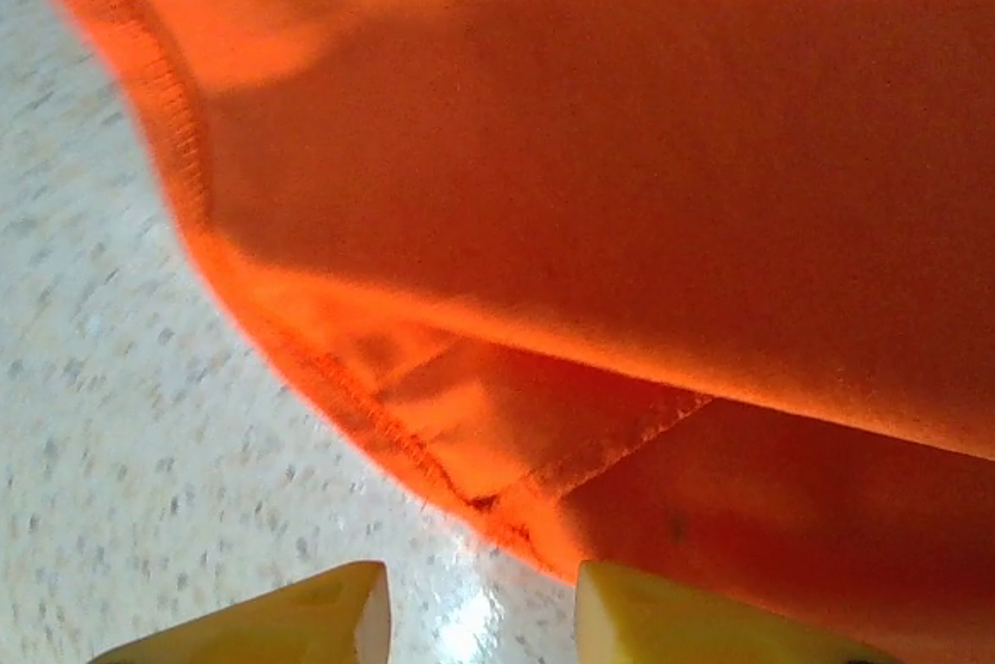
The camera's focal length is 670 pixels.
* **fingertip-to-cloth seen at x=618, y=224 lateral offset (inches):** 1.0 to the right
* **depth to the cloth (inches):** 4.8
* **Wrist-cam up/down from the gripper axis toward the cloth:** up
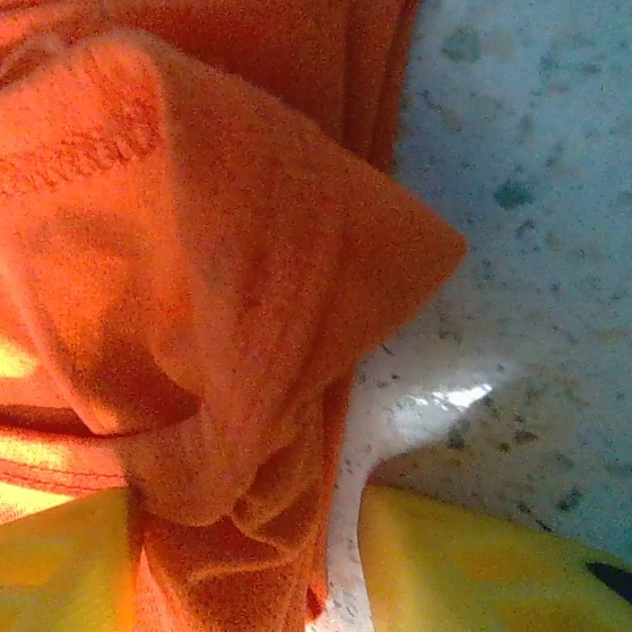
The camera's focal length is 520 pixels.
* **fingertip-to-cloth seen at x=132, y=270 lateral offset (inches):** 0.7 to the left
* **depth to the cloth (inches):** 3.0
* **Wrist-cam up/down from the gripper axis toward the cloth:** up
